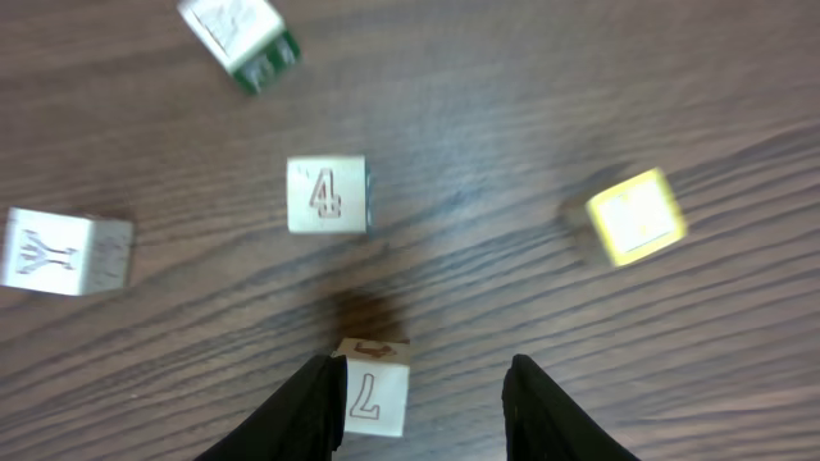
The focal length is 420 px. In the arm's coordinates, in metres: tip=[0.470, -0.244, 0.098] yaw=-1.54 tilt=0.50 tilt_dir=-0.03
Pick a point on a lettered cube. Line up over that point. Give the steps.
Lettered cube: pixel (328, 178)
Going straight down, the gripper lands at: (402, 314)
Offset right in the image ≈ -0.030 m
Offset up in the image ≈ 0.057 m
Image right, in the arm's axes = (cos(yaw), sin(yaw)) = (cos(-1.54), sin(-1.54)) = (0.031, -1.000)
Image up, in the arm's axes = (-sin(yaw), cos(yaw)) = (1.000, 0.031)
Move = offset right × image right + offset up × image up = -0.030 × (0.031, -1.000) + 0.057 × (1.000, 0.031) = (0.056, 0.032) m
Target = tip + move = (0.470, -0.244) + (0.056, 0.032) = (0.526, -0.212) m
Distance to move = √(0.056² + 0.032²) = 0.064 m
Lined up to begin with (within 0.02 m)? 0.064 ≥ 0.02, so no
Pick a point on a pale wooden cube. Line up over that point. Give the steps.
Pale wooden cube: pixel (67, 250)
Going straight down, the gripper lands at: (402, 314)
Offset right in the image ≈ -0.133 m
Offset up in the image ≈ 0.028 m
Image right, in the arm's axes = (cos(yaw), sin(yaw)) = (cos(-1.54), sin(-1.54)) = (0.031, -1.000)
Image up, in the arm's axes = (-sin(yaw), cos(yaw)) = (1.000, 0.031)
Move = offset right × image right + offset up × image up = -0.133 × (0.031, -1.000) + 0.028 × (1.000, 0.031) = (0.024, 0.134) m
Target = tip + move = (0.470, -0.244) + (0.024, 0.134) = (0.494, -0.110) m
Distance to move = √(0.024² + 0.134²) = 0.136 m
Lined up to begin with (within 0.02 m)? 0.136 ≥ 0.02, so no
